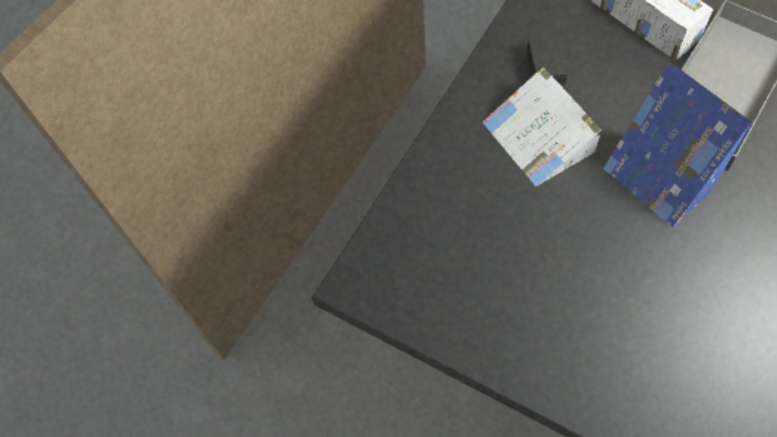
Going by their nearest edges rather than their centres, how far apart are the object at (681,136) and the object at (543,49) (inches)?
5.4
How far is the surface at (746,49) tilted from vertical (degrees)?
90
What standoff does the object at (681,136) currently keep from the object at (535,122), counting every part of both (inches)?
1.0
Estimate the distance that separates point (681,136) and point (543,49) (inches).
10.6
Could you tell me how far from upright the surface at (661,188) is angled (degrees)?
25
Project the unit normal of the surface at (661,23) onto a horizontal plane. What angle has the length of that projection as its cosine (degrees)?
1
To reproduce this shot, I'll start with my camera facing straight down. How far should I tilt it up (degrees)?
28
